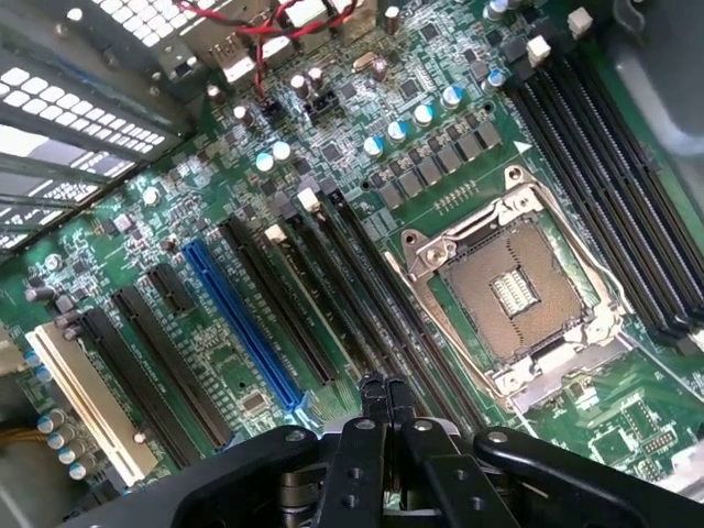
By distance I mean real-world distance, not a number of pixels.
Q1. What's the distance between pixel x=156, y=231 and pixel x=463, y=406?
A1. 168 mm

Q2. What's the depth to pixel x=606, y=168?
A2. 196 mm

Q3. Let me know whether pixel x=569, y=295 is farther from the camera than 300 mm. Answer yes or no.
A3. no

